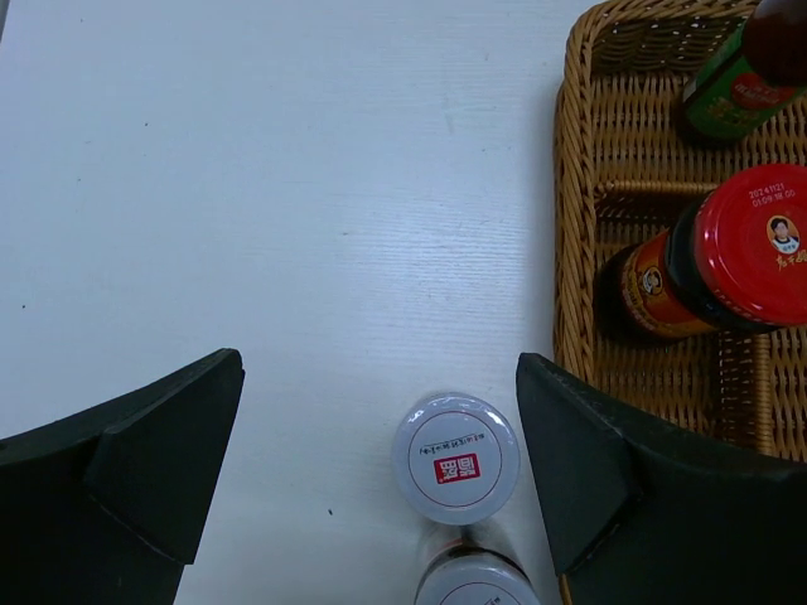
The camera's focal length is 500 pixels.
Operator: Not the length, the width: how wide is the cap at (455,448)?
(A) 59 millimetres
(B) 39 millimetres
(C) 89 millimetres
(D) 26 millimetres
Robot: A
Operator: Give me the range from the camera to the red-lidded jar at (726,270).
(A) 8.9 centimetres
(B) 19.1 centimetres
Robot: B
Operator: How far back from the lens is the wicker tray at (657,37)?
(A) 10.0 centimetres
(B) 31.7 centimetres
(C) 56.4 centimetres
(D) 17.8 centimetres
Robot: B
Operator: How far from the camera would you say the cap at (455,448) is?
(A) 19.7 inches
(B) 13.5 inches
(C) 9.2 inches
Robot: C
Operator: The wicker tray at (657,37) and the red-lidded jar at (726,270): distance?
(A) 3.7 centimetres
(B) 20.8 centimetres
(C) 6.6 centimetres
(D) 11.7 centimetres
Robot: B
